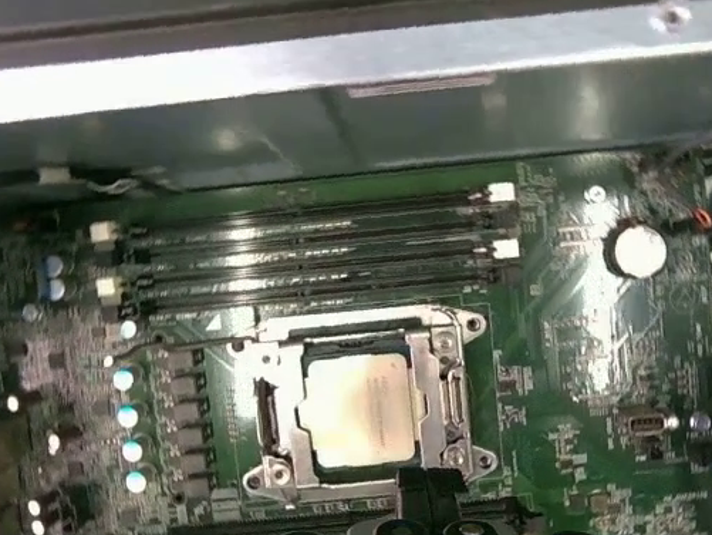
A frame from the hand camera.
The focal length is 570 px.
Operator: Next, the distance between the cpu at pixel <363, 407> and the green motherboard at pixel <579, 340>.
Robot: 0.090 m.
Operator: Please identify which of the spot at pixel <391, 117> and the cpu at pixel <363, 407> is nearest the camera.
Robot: The spot at pixel <391, 117>.
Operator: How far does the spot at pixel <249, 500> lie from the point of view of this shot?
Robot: 0.232 m.
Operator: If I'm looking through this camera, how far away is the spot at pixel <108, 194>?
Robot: 0.226 m.
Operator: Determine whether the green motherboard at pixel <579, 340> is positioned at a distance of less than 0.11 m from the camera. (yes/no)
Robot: No.
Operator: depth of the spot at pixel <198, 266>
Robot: 0.229 m.
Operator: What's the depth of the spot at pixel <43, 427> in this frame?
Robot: 0.238 m.
